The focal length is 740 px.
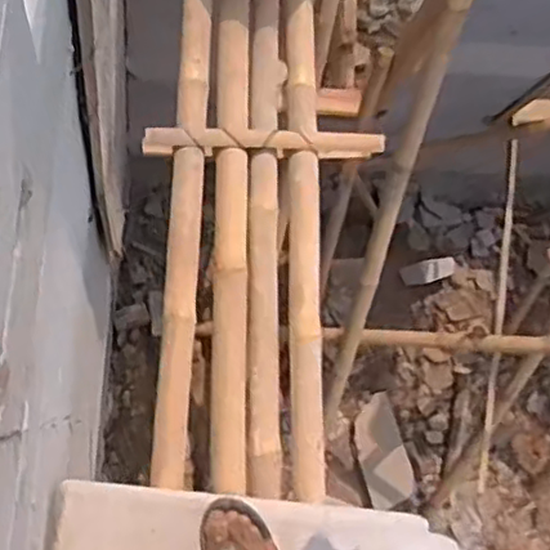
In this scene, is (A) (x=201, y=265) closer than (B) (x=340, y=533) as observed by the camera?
No

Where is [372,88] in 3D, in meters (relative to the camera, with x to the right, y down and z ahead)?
(0.367, -0.704, 2.802)

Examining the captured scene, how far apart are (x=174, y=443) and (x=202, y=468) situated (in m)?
0.067

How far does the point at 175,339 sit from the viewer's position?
1383 millimetres

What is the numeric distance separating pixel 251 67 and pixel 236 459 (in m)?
0.774

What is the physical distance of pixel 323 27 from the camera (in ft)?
6.019

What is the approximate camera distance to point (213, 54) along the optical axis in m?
1.506

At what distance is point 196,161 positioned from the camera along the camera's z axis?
4.688 ft

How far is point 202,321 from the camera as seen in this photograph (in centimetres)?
145.2

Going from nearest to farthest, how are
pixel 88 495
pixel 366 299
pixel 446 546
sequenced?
pixel 88 495, pixel 446 546, pixel 366 299

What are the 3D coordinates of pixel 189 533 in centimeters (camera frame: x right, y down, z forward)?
(-13.5, 39.7, 118.7)

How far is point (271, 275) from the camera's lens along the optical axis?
57.36 inches

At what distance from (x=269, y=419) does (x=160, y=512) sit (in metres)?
0.312

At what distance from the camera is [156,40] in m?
2.634

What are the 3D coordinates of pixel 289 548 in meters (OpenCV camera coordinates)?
(0.017, 0.422, 1.227)

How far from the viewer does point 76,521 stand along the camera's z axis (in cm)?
112.6

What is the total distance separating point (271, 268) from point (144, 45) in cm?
150.7

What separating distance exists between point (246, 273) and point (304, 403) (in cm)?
26.2

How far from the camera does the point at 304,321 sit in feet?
4.737

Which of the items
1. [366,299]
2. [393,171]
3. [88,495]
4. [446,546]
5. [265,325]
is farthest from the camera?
[366,299]

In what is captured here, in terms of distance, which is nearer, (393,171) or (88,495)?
(88,495)

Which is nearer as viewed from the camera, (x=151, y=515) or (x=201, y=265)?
(x=151, y=515)

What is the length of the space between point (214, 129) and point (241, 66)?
160 mm
